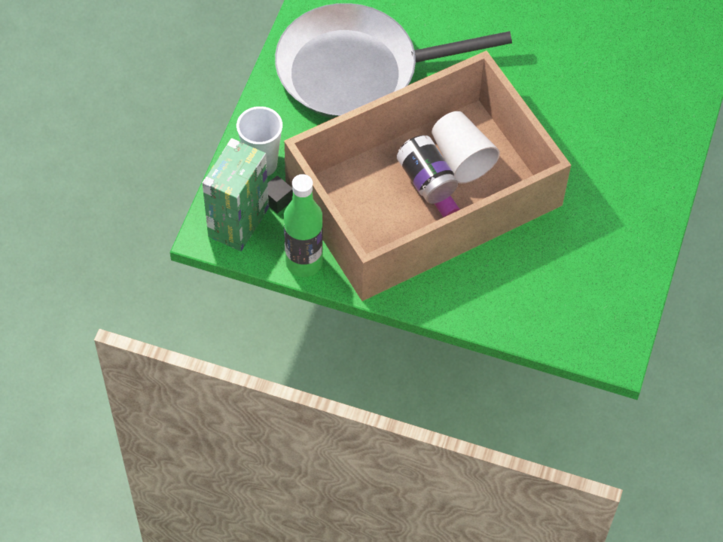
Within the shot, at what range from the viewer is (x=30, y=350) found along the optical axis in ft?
11.871

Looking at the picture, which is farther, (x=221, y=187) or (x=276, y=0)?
(x=276, y=0)

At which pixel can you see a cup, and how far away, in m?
(464,147), 2.868 m

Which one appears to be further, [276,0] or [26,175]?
[276,0]

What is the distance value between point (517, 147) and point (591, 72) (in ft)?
0.724

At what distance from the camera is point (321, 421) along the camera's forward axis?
260.0cm

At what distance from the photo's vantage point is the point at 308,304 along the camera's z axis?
3.684 metres

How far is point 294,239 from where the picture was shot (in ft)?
9.001

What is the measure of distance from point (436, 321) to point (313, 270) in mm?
213

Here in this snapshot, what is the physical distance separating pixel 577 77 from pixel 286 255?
629 mm

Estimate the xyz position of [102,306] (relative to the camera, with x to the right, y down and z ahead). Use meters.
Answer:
(-0.541, 0.075, 3.673)

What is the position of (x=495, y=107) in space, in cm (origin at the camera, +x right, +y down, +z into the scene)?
(22.6, -27.5, 296.1)

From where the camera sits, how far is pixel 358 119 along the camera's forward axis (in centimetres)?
286.7

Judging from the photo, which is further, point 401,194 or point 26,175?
point 26,175

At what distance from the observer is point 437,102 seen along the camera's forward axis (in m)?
2.952

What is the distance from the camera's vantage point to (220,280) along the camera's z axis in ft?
12.172

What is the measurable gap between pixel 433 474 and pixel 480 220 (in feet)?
1.410

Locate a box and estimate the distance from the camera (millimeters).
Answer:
[236, 194], 2722 millimeters

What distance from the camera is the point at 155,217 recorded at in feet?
12.421
